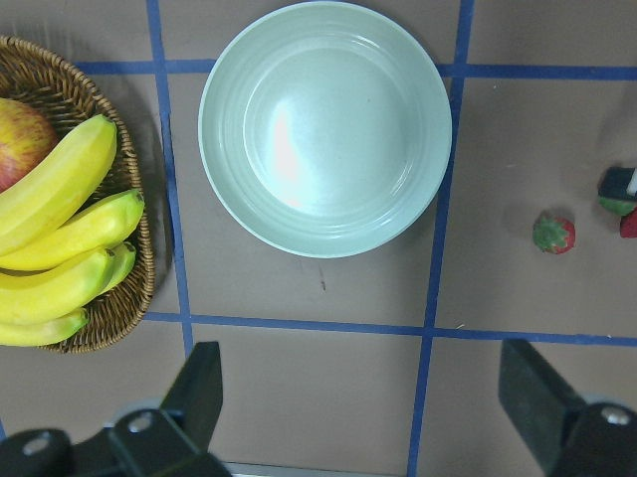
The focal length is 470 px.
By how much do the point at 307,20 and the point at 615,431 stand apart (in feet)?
1.058

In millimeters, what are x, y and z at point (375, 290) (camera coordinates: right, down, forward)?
(46, 50, 434)

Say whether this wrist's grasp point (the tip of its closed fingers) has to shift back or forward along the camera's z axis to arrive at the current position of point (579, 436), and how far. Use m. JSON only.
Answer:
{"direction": "back", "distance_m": 0.066}

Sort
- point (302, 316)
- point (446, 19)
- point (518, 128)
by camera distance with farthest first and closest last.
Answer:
1. point (302, 316)
2. point (518, 128)
3. point (446, 19)

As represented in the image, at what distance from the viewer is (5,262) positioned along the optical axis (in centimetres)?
37.4

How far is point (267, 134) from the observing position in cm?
38.2

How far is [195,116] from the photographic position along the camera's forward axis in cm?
38.8

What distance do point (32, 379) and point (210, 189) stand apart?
312 millimetres

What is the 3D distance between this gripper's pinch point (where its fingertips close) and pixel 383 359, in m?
0.316

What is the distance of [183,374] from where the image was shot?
122 mm

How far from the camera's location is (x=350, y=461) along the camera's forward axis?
1.683 ft

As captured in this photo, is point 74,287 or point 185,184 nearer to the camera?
point 74,287

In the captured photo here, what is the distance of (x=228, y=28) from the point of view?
36.1 centimetres

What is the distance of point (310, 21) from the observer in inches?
13.30

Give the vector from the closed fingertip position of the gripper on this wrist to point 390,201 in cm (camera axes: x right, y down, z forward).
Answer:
(4.2, -6.9, 22.9)

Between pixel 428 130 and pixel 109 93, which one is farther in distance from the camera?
pixel 109 93

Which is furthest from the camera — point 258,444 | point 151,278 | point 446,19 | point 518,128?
point 258,444

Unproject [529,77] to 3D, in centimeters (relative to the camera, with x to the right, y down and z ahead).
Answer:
(15.6, -12.3, 35.7)

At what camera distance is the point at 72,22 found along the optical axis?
36.9cm

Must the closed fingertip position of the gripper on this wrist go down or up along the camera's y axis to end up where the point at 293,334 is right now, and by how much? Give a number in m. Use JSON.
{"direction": "down", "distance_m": 0.057}

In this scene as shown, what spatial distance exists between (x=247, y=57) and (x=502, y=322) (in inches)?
12.72

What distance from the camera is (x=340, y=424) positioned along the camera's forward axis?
0.495m

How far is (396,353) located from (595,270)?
195 mm

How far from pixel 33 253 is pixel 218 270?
15.0cm

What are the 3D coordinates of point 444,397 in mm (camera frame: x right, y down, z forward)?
(120, 163, 472)

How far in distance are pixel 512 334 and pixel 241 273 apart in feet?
0.859
